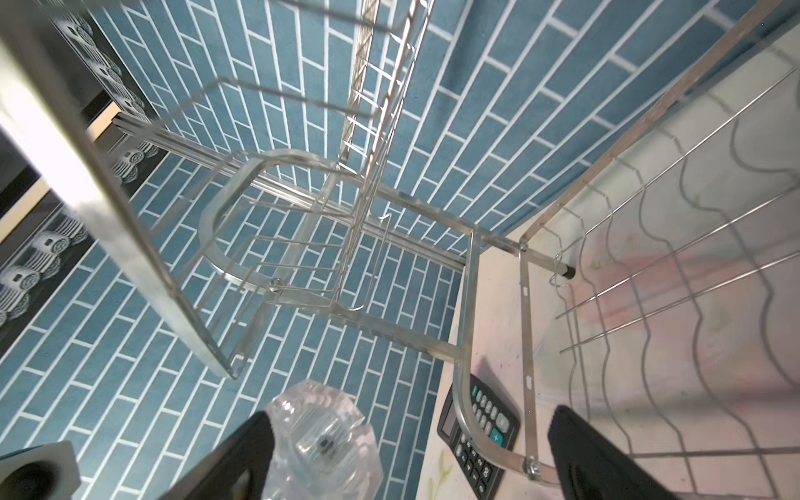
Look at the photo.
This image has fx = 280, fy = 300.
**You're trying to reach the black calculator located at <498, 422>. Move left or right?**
right

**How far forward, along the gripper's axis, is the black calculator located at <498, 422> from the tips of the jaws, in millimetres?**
188 millimetres

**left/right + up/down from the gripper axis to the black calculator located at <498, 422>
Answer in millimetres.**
128 millimetres to the right / 268 millimetres down

